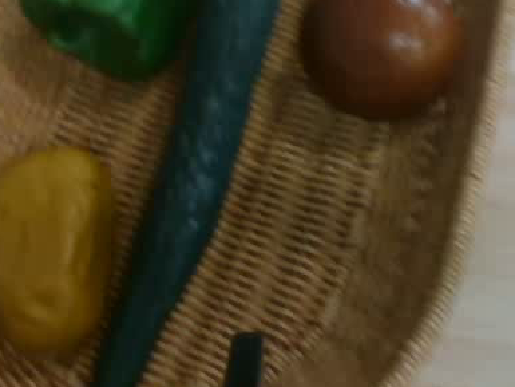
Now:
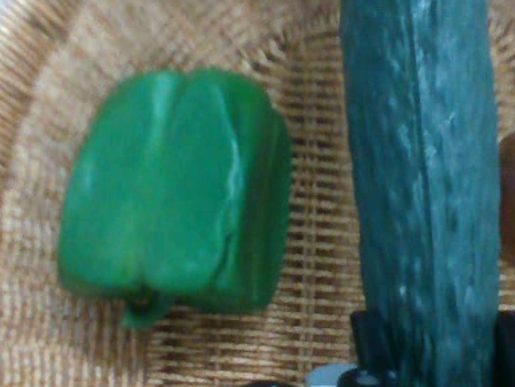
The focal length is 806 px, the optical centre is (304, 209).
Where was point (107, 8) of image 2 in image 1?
out of view
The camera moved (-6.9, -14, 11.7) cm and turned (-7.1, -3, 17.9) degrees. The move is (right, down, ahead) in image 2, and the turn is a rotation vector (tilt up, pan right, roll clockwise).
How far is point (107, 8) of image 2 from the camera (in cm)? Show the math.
In image 1: out of view, so can't triangulate
Depth by eye ≈ 29.9 cm
